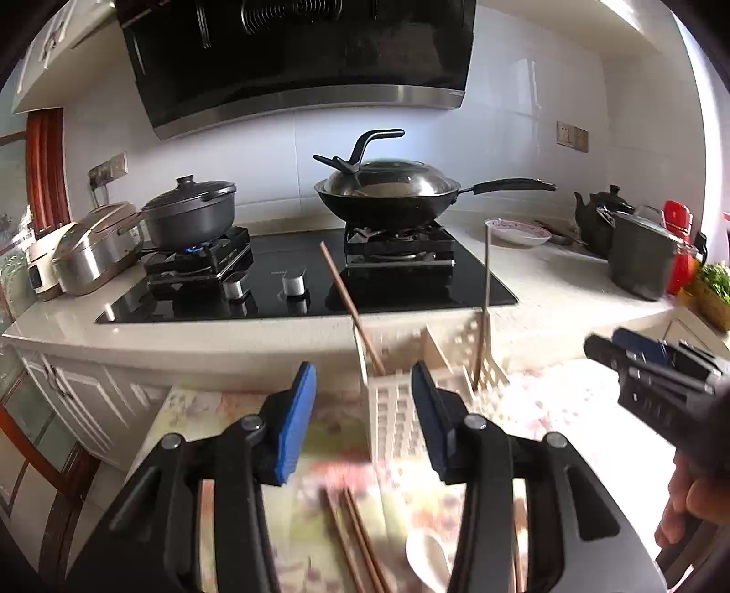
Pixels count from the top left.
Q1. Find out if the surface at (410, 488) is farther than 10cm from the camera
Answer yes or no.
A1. Yes.

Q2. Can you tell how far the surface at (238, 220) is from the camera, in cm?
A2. 82cm.

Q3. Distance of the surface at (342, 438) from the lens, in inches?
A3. 12in.

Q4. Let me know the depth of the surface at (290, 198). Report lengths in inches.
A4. 31in.

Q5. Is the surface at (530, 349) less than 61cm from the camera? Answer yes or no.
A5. Yes.

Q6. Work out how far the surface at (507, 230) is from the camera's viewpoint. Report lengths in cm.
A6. 75cm.

